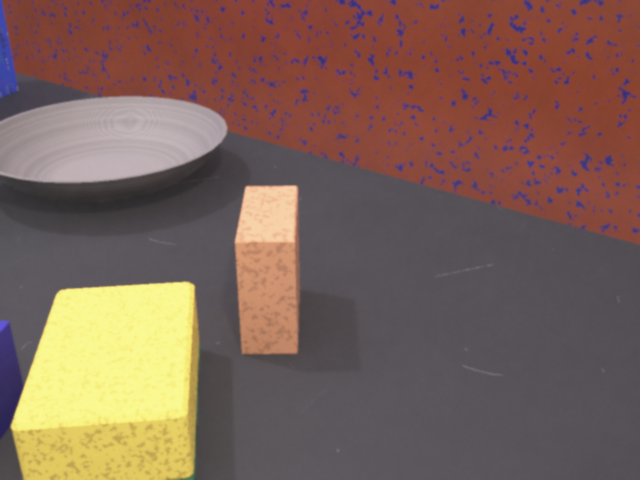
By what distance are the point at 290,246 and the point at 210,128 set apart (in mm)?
280

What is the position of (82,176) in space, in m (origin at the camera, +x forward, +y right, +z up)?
(0.615, -0.182, 0.049)

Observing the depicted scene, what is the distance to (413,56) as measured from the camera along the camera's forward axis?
2.377 ft

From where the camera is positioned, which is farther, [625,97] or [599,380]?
[625,97]

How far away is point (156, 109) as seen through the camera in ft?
2.23

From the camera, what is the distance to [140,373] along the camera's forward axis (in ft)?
1.09

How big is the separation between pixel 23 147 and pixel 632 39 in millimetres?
475

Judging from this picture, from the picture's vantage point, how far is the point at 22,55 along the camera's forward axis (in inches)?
43.45

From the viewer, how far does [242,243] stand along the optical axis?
38.4 cm

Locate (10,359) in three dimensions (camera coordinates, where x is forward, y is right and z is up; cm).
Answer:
(36.3, -14.0, -5.4)

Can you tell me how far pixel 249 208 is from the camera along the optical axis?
1.363ft

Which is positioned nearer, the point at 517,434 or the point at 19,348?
the point at 517,434

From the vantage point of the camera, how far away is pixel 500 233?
53.4 centimetres

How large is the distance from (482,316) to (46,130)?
39.9 centimetres

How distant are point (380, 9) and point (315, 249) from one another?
1.006 ft

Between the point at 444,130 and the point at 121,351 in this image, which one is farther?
the point at 444,130

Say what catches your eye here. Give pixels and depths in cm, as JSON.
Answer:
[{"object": "box", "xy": [268, 270], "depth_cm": 39.1}, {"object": "sponge", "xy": [113, 387], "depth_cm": 32.5}]

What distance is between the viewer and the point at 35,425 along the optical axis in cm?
30.7
